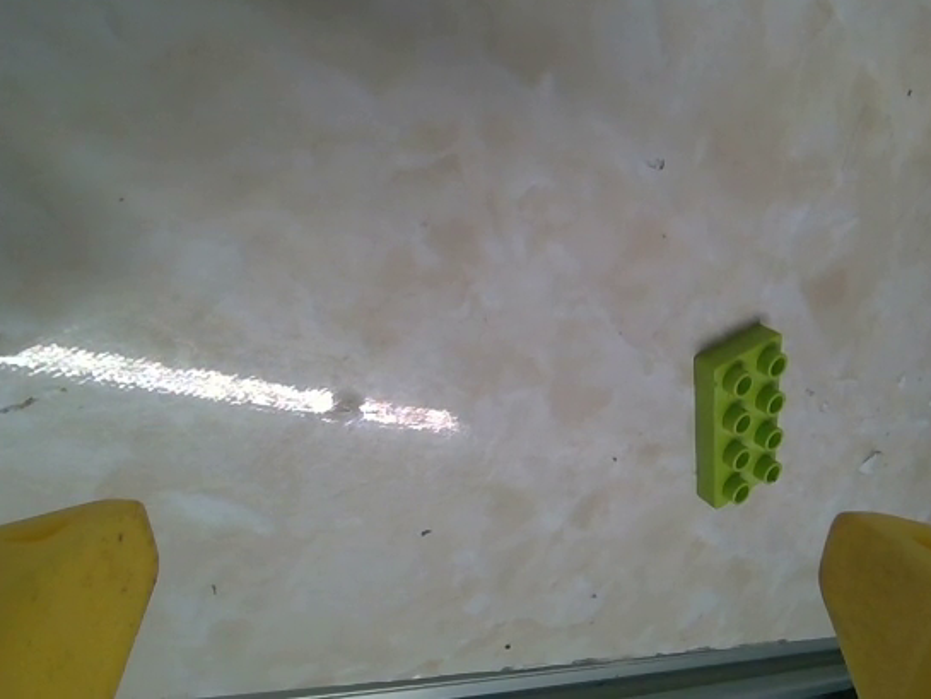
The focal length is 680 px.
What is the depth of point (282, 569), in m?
0.17
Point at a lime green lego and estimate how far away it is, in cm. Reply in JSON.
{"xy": [737, 373], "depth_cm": 21.9}
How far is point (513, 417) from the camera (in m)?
0.19
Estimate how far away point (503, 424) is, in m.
0.19
